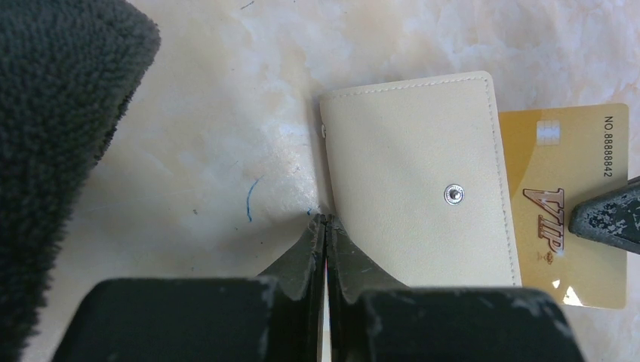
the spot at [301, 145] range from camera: 0.151m
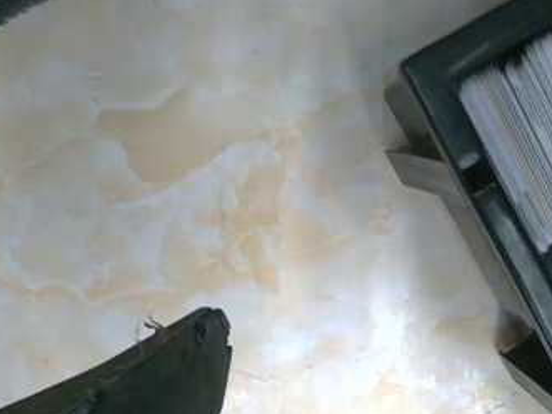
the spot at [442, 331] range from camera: 0.268m
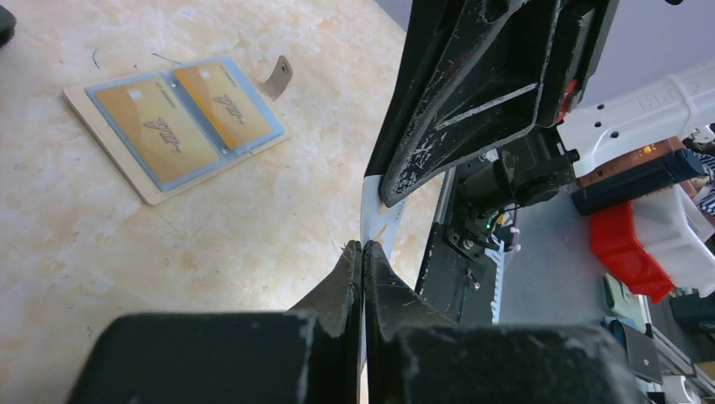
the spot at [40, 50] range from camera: 0.267m
